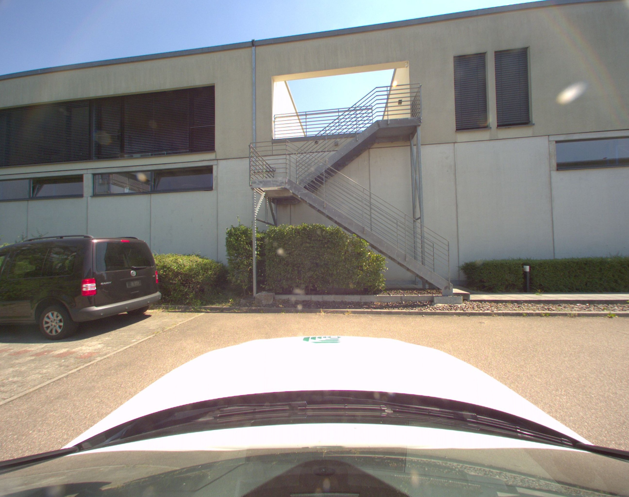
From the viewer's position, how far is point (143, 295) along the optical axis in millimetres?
4827

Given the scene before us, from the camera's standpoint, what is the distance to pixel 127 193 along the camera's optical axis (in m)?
10.2

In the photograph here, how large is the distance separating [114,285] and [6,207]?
11.5 m

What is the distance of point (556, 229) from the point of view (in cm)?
760

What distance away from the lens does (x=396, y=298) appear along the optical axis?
5.93 metres

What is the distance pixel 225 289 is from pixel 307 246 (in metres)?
3.28

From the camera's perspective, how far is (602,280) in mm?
6353

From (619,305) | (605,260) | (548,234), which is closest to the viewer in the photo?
(619,305)

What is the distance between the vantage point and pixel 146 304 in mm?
5121

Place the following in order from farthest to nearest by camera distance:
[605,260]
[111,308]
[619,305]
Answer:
[605,260] → [619,305] → [111,308]

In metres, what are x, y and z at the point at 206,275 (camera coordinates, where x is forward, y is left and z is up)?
(6.64, 3.18, -0.80)

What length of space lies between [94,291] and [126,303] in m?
0.56

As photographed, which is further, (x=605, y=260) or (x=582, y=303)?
(x=605, y=260)

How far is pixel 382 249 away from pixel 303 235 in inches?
81.5

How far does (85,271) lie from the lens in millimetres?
4205

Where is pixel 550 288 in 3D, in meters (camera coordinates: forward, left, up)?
(6.52, -6.41, -1.14)

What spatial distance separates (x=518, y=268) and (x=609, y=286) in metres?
2.26

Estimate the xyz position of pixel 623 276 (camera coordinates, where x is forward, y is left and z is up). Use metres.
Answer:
(6.25, -8.10, -0.77)

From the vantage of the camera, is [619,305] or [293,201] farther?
[293,201]

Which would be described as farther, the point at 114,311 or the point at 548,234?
the point at 548,234

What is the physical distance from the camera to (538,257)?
301 inches

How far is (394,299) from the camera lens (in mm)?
5985

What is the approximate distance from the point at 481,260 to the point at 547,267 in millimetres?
1527
